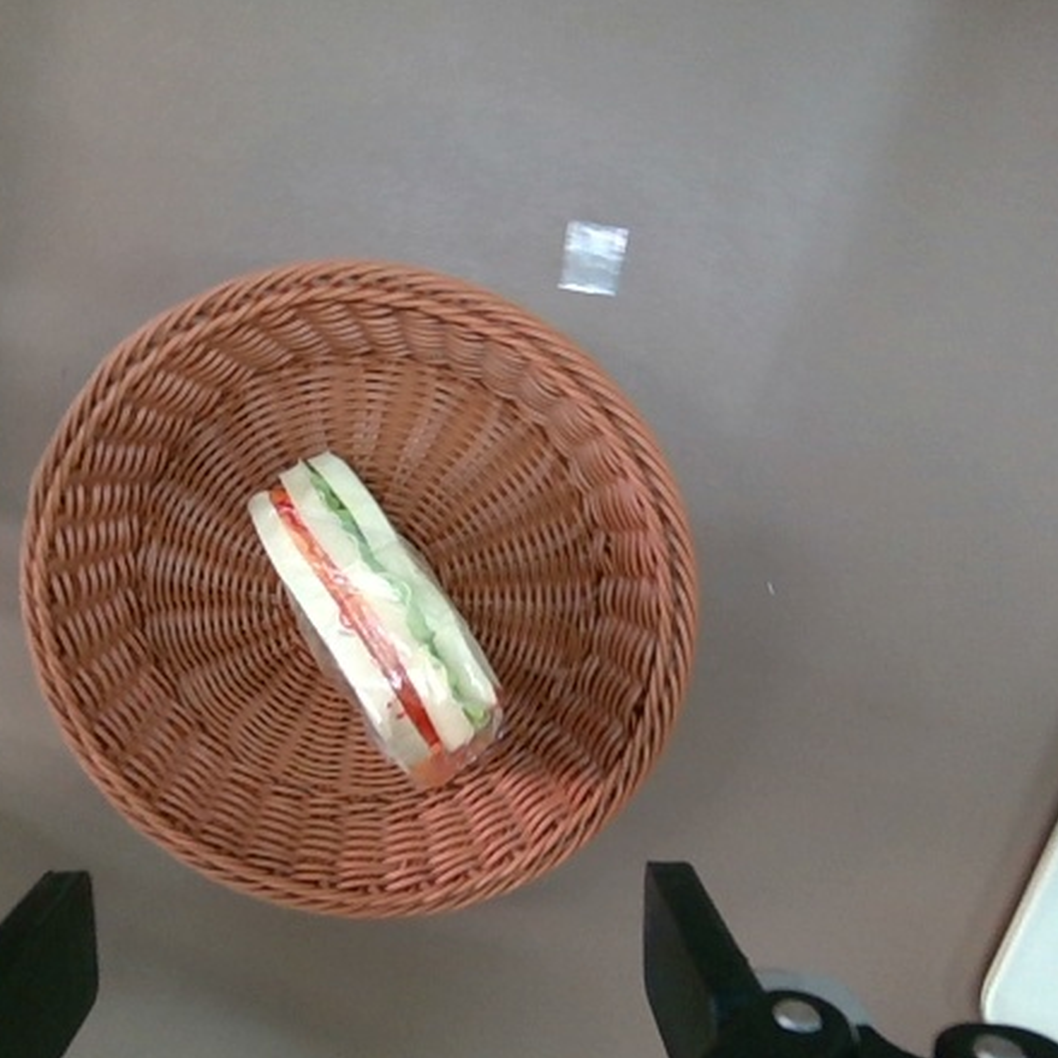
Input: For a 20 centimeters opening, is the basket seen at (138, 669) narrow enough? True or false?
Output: false
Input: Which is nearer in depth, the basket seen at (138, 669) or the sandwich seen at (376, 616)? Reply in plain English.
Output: Between the basket seen at (138, 669) and the sandwich seen at (376, 616), the one closer to the camera is the sandwich.
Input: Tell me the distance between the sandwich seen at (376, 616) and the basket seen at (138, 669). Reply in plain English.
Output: The vector from the sandwich seen at (376, 616) to the basket seen at (138, 669) has a length of 6.1 inches.
